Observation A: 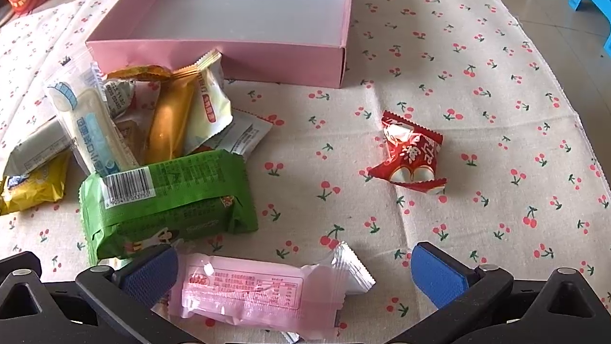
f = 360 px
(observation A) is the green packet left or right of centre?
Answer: Left.
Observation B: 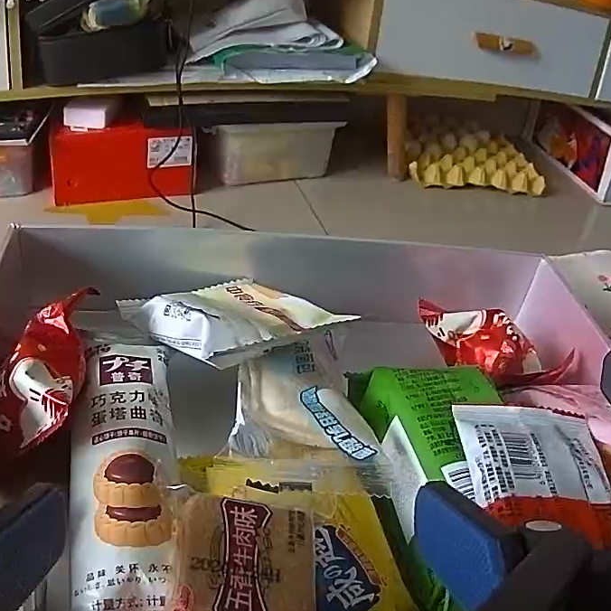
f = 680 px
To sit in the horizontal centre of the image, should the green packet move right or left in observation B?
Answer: Left.
